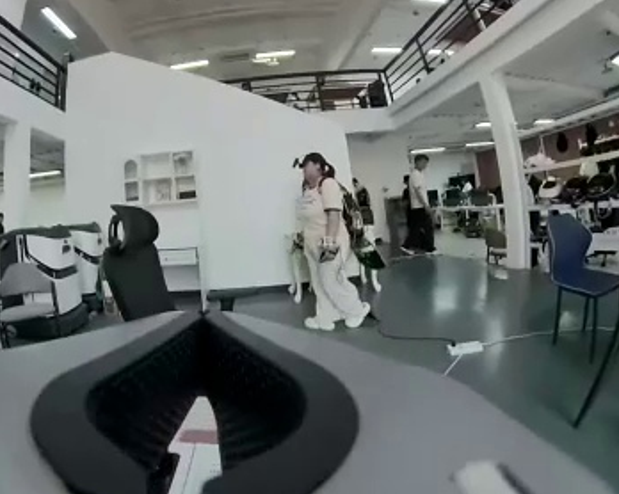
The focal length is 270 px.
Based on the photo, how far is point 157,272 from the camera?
101.9 centimetres

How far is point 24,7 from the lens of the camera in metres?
1.37

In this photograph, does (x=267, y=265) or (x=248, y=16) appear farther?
(x=248, y=16)

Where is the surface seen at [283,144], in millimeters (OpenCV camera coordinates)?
(-290, -1343, 3446)

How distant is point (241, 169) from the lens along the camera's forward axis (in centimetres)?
328.1

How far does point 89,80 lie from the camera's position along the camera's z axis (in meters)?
2.58

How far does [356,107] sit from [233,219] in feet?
13.95

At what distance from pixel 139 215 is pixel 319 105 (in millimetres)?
5633

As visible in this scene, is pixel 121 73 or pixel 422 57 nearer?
pixel 121 73

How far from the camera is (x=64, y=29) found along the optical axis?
297.1cm

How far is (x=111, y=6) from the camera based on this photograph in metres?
3.55

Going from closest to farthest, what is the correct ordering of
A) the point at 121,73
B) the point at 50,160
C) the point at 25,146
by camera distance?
1. the point at 25,146
2. the point at 121,73
3. the point at 50,160

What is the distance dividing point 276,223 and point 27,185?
327.4cm

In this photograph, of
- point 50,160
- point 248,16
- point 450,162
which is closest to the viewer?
point 50,160

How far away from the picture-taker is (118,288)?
626 millimetres

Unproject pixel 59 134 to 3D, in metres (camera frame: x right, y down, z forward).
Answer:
(-3.512, -1.547, 2.508)

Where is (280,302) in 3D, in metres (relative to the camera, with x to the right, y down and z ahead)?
(-0.327, 0.667, 3.283)

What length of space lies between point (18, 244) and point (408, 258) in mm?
5750

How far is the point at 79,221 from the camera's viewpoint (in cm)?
274.1

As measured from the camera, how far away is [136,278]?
2.524ft

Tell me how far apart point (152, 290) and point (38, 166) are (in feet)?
20.50

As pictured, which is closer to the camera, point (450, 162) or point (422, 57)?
point (422, 57)

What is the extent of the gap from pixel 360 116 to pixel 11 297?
6199mm
